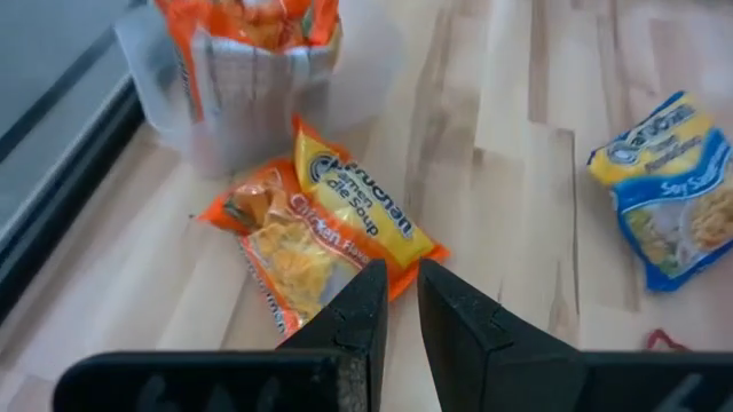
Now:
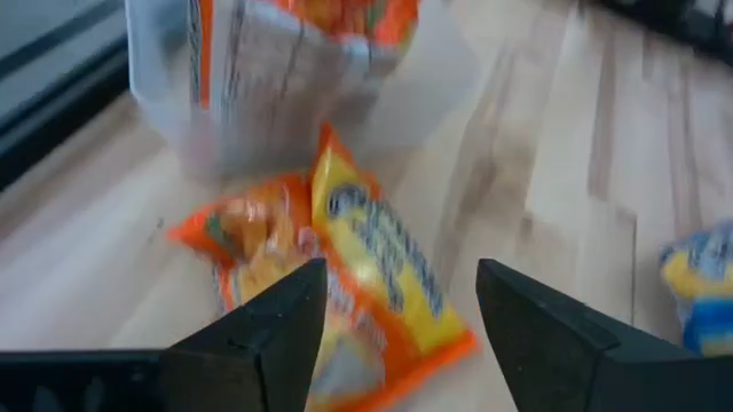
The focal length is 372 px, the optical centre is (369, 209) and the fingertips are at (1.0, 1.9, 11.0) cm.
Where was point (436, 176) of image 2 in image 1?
[397, 134]
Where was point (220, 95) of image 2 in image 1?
[211, 112]
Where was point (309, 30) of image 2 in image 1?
[260, 50]
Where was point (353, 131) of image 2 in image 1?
[318, 114]
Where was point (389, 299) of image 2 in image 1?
[366, 231]
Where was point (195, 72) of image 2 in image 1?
[189, 99]
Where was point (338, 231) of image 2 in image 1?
[320, 191]
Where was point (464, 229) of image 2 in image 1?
[426, 170]
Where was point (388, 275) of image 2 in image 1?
[362, 214]
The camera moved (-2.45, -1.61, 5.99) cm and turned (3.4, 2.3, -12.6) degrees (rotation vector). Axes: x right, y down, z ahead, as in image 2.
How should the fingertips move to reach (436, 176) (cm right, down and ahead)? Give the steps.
In image 1: (397, 134)
Lens distortion: small
With the camera's turn undone = (397, 134) rotated by (-3.4, -2.3, 12.6) degrees = (395, 163)
Shift in x = 395 − 436 = -41 px
Pixels from centre = 395 − 369 = 26 px
Depth = (focal length × move right − pixels from centre × move ahead) ÷ shift = (372 × (-2.45) − 26 × 5.99) ÷ (-41) = (-911.4 − 155.74) ÷ (-41) = -1067.14 ÷ (-41) = 26.0 cm
Right of the camera = (x − centre x) × depth ÷ focal length = (436 − 369) × 26.0 ÷ 372 = 4.7 cm
Down from the camera = (y − centre y) × depth ÷ focal length = (176 − 209) × 26.0 ÷ 372 = -2.3 cm
From the fingertips = (right, down, depth) − fingertips = (4.7, -2.3, 26.0) − (1.0, 1.9, 11.0) = (3.7, -4.2, 15.0) cm
Between the fingers? no
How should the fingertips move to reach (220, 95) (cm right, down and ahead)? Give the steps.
In image 1: (211, 112)
Lens distortion: small
With the camera's turn undone = (211, 112) rotated by (-3.4, -2.3, 12.6) degrees = (219, 100)
Shift in y = 100 − 95 = 5 px, too small to triangulate
Depth by eye ≈ 15.9 cm
Right of the camera = (x − centre x) × depth ÷ focal length = (220 − 369) × 15.9 ÷ 372 = -6.4 cm
Down from the camera = (y − centre y) × depth ÷ focal length = (95 − 209) × 15.9 ÷ 372 = -4.9 cm
From the fingertips = (right, down, depth) − fingertips = (-6.4, -4.9, 15.9) − (1.0, 1.9, 11.0) = (-7.4, -6.8, 4.9) cm
Between the fingers? no
